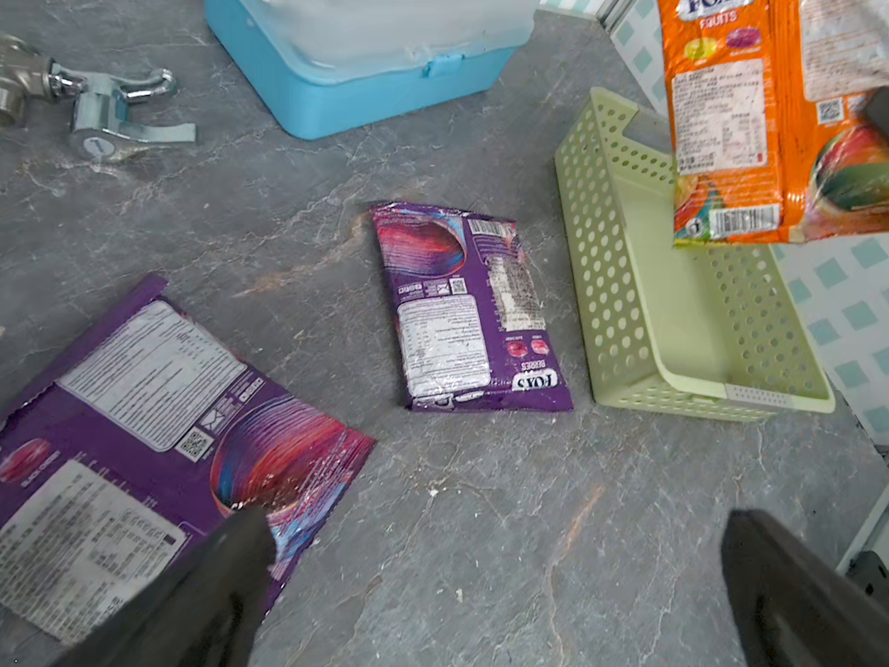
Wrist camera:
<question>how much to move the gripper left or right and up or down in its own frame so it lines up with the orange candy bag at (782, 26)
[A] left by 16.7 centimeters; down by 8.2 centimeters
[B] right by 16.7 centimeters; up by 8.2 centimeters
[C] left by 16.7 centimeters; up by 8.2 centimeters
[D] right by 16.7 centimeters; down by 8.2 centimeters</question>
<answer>[B] right by 16.7 centimeters; up by 8.2 centimeters</answer>
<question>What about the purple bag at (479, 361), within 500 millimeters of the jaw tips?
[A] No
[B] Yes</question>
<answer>[B] Yes</answer>
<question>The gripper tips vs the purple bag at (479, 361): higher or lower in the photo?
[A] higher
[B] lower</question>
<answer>[B] lower</answer>
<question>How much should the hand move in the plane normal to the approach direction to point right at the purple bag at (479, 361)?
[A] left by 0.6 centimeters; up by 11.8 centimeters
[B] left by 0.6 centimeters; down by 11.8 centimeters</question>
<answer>[B] left by 0.6 centimeters; down by 11.8 centimeters</answer>
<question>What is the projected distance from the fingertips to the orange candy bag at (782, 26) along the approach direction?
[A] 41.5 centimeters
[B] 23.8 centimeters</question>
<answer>[B] 23.8 centimeters</answer>
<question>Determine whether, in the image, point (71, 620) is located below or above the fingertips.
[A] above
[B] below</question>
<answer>[B] below</answer>
